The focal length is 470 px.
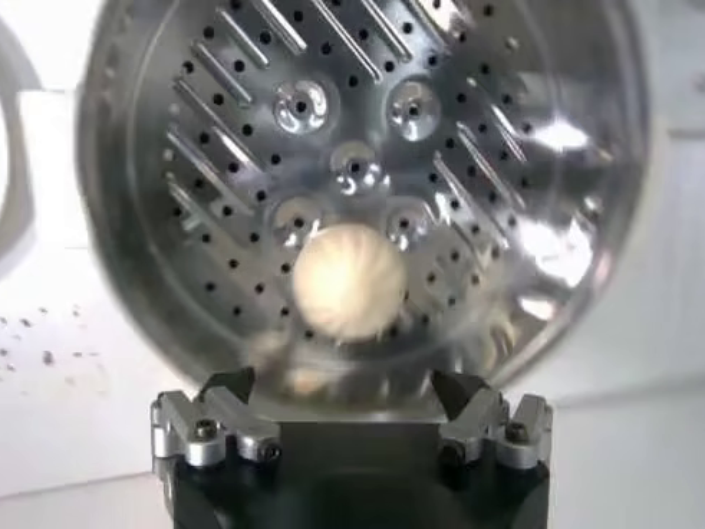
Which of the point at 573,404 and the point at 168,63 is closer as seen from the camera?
the point at 168,63

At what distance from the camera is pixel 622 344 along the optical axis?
61.9 centimetres

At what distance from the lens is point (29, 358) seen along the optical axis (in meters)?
0.453

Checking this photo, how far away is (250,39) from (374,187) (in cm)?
12.7

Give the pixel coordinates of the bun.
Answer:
(349,281)

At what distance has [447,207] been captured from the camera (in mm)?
351

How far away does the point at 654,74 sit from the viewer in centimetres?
51.7

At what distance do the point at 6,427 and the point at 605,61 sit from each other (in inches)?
24.25

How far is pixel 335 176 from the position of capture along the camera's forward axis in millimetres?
331

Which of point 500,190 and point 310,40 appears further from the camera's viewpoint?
point 500,190

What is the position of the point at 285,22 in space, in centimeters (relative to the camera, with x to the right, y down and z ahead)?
(-4.3, -15.4, 29.7)

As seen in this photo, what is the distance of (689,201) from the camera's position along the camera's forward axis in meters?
0.584

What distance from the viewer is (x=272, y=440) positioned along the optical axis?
146 millimetres

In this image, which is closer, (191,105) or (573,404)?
(191,105)

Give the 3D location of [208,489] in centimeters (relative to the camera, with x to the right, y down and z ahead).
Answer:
(-4.1, 6.4, 13.0)

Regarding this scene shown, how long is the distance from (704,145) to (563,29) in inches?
15.26

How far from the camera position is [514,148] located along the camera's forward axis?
34.2cm

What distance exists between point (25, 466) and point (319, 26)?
1.733 feet
